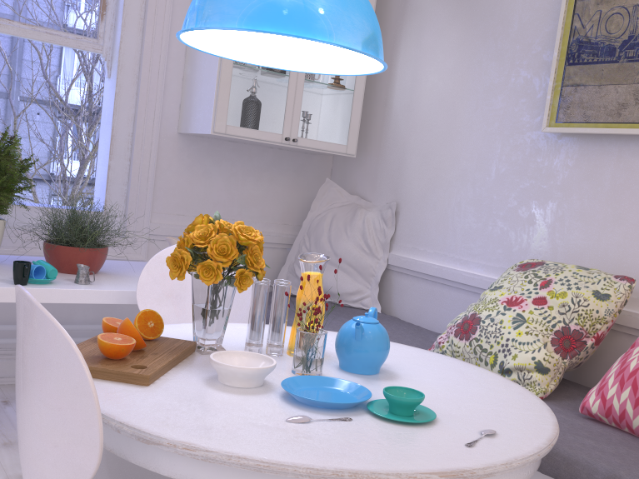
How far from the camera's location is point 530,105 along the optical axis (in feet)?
10.0

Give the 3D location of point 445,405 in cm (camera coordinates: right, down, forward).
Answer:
(28, 37, 163)

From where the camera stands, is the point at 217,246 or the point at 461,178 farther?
the point at 461,178

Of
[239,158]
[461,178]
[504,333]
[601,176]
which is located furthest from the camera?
[239,158]

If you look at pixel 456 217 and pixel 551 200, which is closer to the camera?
pixel 551 200

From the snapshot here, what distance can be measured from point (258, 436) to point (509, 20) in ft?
8.11

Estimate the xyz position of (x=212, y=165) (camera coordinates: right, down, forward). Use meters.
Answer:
(-0.55, -0.38, 3.85)

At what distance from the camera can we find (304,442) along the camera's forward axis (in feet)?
4.24

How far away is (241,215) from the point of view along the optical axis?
397 centimetres

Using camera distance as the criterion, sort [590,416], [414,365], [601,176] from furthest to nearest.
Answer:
1. [601,176]
2. [590,416]
3. [414,365]

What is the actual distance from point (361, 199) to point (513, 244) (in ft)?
3.55

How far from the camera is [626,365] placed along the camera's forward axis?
2.11 meters

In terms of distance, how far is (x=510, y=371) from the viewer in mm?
2407

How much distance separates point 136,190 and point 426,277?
4.82ft

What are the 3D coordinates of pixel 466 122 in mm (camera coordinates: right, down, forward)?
(672, -534, 3365)

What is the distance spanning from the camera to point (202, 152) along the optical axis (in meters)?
3.81

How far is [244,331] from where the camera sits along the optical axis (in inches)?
84.7

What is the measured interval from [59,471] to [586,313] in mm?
1790

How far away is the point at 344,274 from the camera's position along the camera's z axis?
377 cm

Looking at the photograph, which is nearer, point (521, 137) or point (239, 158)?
point (521, 137)

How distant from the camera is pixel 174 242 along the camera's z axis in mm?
3130

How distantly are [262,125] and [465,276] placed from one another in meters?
1.19

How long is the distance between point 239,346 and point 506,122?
5.77 feet
